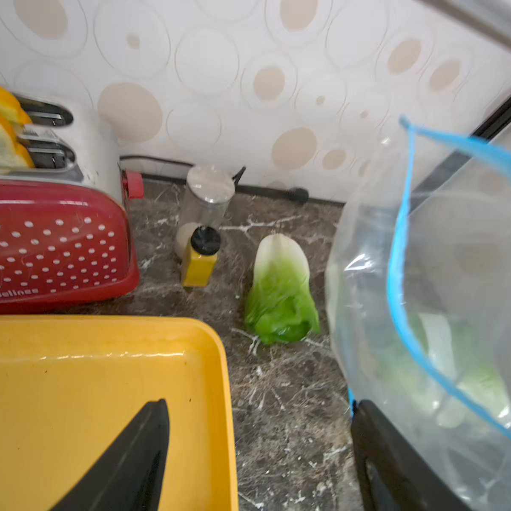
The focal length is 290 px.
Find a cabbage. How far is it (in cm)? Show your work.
Pixel: (279, 305)
Endpoints: (248, 295), (308, 282)
Size in the image = √((308 − 248)² + (295 − 282)²) = 61 px
Physical size ≈ 9.9 cm
Distance = focal length × physical size ÷ size in the image = 290 × 9.9 ÷ 61 = 47.1 cm
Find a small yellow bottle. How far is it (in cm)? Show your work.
Pixel: (206, 240)
Endpoints: (184, 253), (216, 261)
Size in the image = √((216 − 184)² + (261 − 253)²) = 33 px
Physical size ≈ 4.8 cm
Distance = focal length × physical size ÷ size in the image = 290 × 4.8 ÷ 33 = 42.2 cm
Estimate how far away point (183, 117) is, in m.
0.534
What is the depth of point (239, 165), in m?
0.648
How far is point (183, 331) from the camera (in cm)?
37.9
